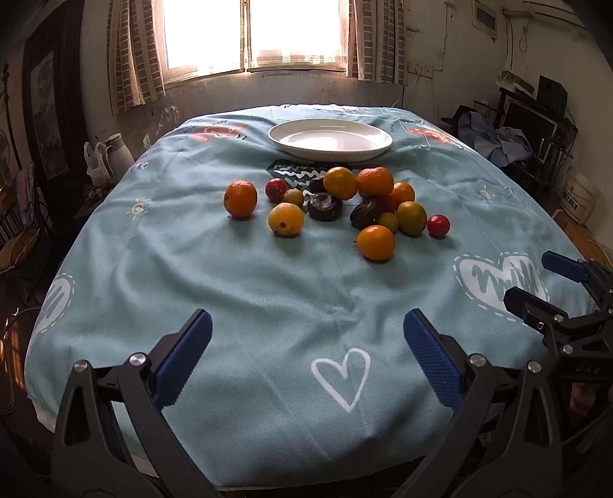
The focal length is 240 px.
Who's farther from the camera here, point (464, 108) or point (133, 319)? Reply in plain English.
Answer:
The more distant is point (464, 108).
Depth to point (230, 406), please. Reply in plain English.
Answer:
0.123 m or so.
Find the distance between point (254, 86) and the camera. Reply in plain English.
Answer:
The depth is 1.042 m.
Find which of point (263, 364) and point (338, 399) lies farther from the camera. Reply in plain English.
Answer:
Point (263, 364) lies farther out.
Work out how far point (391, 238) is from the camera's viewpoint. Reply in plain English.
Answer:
Around 0.224 m.
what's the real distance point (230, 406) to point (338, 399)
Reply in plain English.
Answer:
0.071 m or so.
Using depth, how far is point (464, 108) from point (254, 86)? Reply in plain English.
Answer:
Around 1.230 m, point to point.
